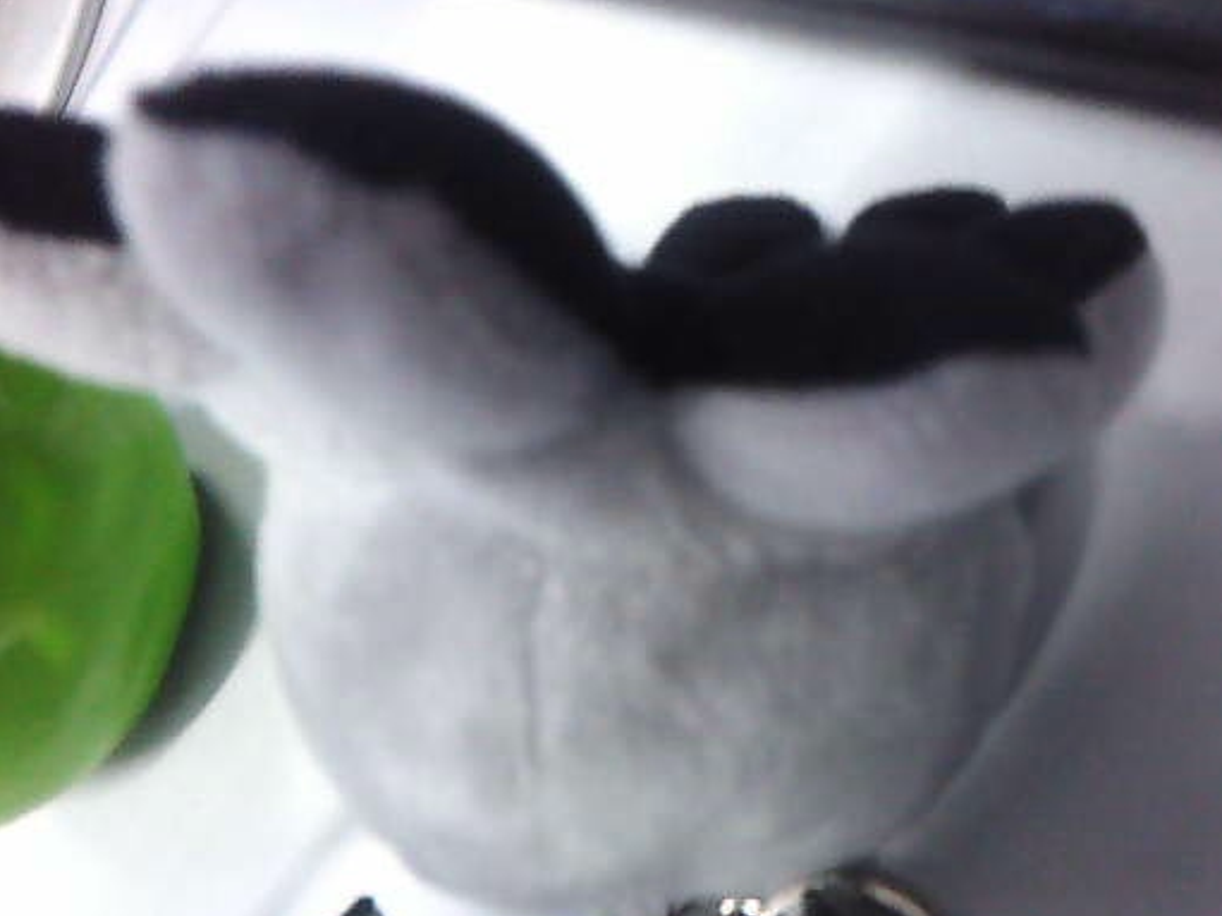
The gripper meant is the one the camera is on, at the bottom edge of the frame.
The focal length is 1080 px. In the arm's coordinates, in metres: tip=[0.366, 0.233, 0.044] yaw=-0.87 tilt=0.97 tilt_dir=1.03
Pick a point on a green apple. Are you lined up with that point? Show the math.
Green apple: pixel (58, 548)
Spot straight below the gripper: (596, 907)
Error right in the picture ≈ -0.066 m
Error up in the picture ≈ 0.038 m
Picture right, in the arm's axes = (cos(yaw), sin(yaw)) = (cos(-0.87), sin(-0.87)) = (0.645, -0.764)
Picture up, in the arm's axes = (-sin(yaw), cos(yaw)) = (0.764, 0.645)
Move = error right * picture right + error up * picture up = -0.066 * (0.645, -0.764) + 0.038 * (0.764, 0.645) = (-0.014, 0.075) m
Target = tip + move = (0.366, 0.233) + (-0.014, 0.075) = (0.352, 0.308) m
Length of the move = sqrt((-0.014)^2 + 0.075^2) = 0.076 m
Lined up (within 0.02 m)? 0.076 >= 0.02, so no
